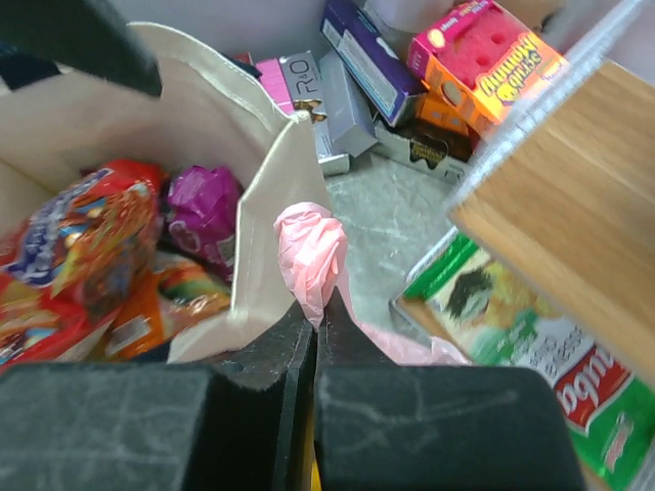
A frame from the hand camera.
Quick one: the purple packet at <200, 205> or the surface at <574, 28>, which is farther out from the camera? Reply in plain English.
In this photo, of the surface at <574, 28> and the purple packet at <200, 205>, the more distant one is the surface at <574, 28>.
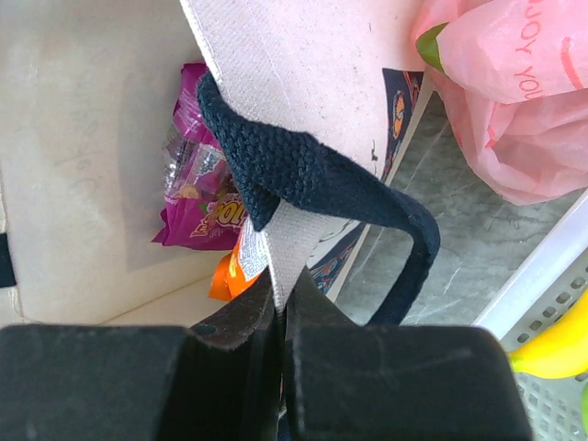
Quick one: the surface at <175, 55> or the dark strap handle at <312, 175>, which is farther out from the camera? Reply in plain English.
In this photo, of the dark strap handle at <312, 175> and the surface at <175, 55>, the more distant one is the surface at <175, 55>.
